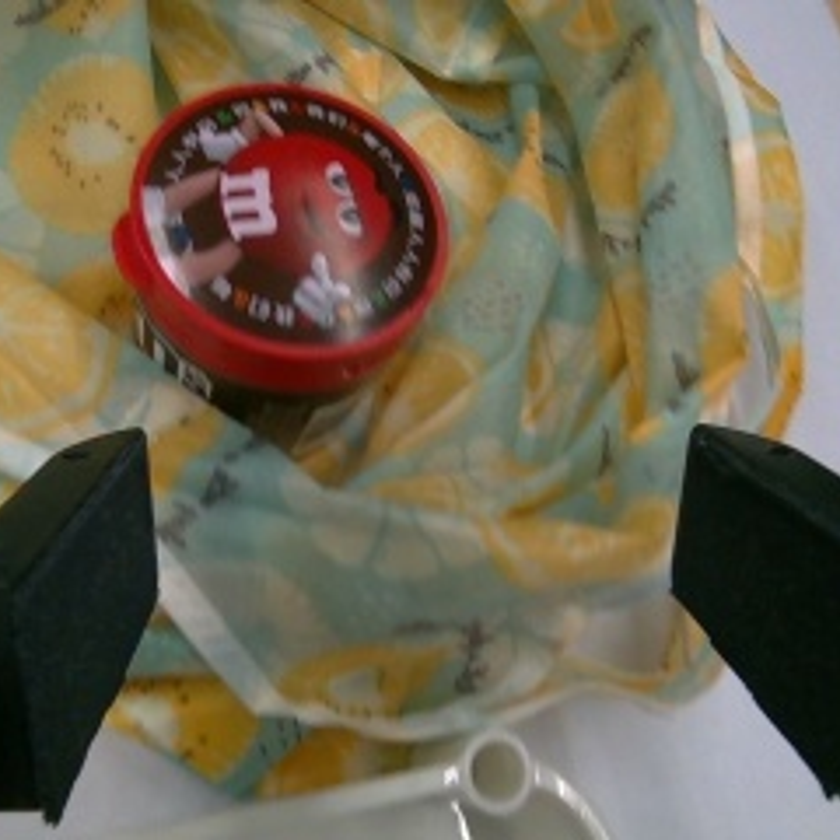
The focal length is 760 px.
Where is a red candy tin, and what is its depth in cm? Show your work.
Position in the image: (278, 236)
Opposite edges: (149, 141), (396, 347)
Size in the image = sqrt((396 - 149)^2 + (347 - 141)^2) = 322 px
True size ≈ 6.3 cm
Depth = focal length * true size / size in the image = 760 * 6.3 / 322 = 14.9 cm
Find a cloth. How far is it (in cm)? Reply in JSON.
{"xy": [418, 568], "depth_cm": 14.5}
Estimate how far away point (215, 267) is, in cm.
14.1
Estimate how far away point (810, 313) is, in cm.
28.3
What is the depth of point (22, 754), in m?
0.066
